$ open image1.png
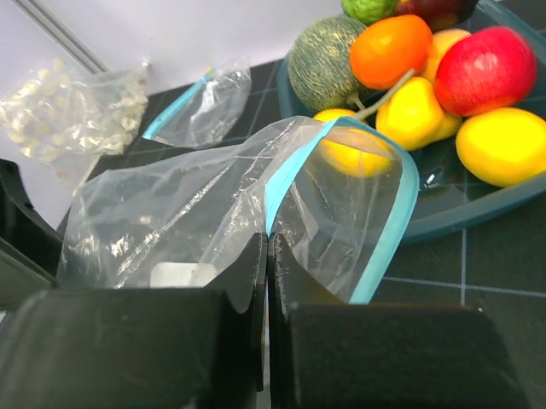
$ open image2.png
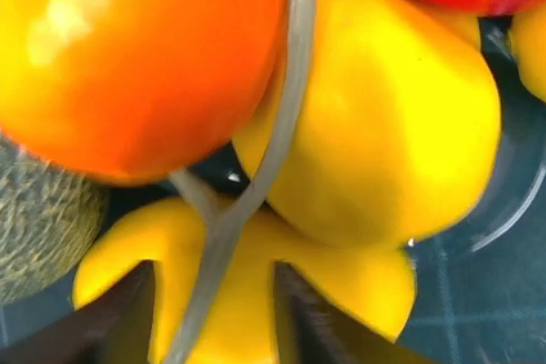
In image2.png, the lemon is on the right.
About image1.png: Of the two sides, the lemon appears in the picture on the right.
